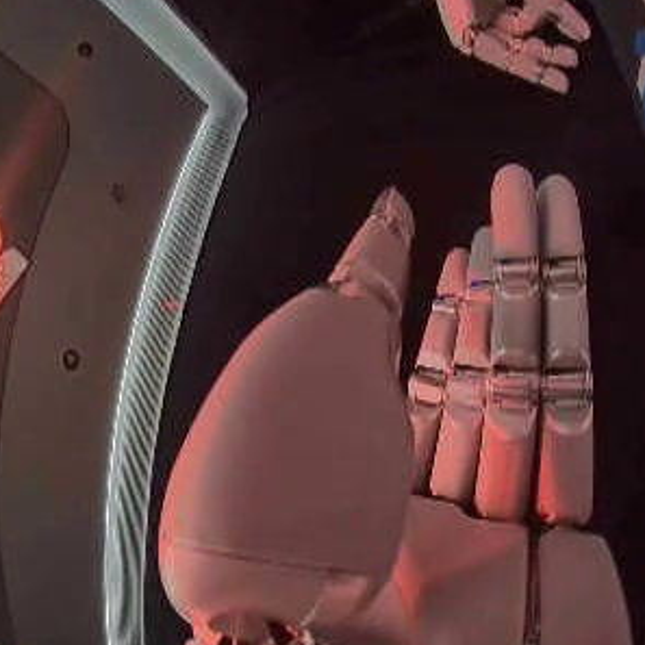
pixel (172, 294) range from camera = 1.35 m.
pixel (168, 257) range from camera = 1.36 m.
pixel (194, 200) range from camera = 1.43 m.
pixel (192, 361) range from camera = 1.20 m.
